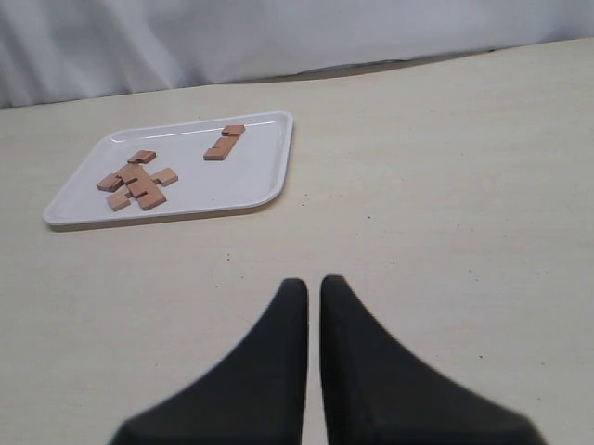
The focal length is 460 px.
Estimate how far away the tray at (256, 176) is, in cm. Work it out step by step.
Actual span: about 25.3 cm
Opposite edges: (63, 185), (289, 158)
Apparent span = sqrt((289 - 63)^2 + (185 - 158)^2) = 228 px
Distance from the camera = focal length * actual span / apparent span = 460 * 25.3 / 228 = 51.0 cm
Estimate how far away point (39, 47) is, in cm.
68.7
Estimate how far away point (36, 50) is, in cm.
69.0
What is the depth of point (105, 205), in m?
0.472
